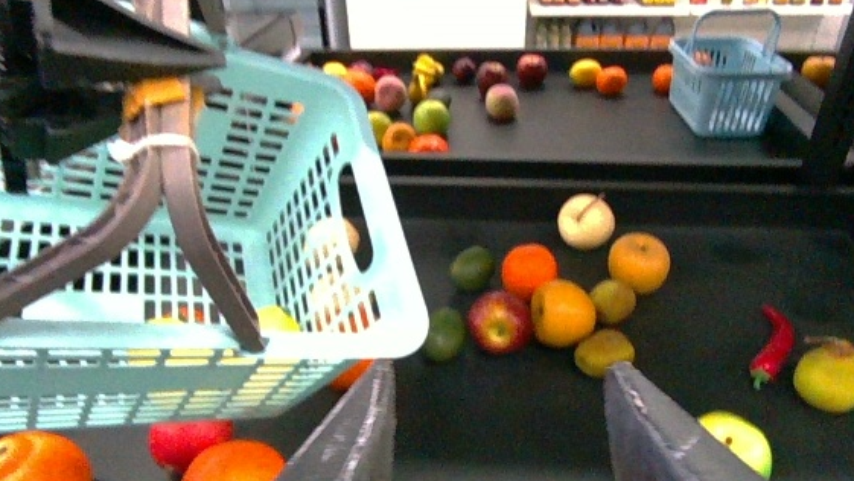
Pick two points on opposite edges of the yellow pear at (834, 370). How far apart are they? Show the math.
Real span ≈ 8.3 cm
Endpoints: (822, 409), (845, 339)
Span in the image = √((845 − 822)² + (409 − 339)²) = 74 px
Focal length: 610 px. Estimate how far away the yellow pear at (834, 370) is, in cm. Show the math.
Distance from the camera = focal length × real span ÷ span in the image = 610 × 8.3 ÷ 74 = 68.4 cm
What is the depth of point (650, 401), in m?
0.086
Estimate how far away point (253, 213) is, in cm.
60.1
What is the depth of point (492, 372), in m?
0.740
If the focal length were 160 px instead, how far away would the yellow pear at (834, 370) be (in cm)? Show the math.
Distance from the camera = focal length × real span ÷ span in the image = 160 × 8.3 ÷ 74 = 17.9 cm
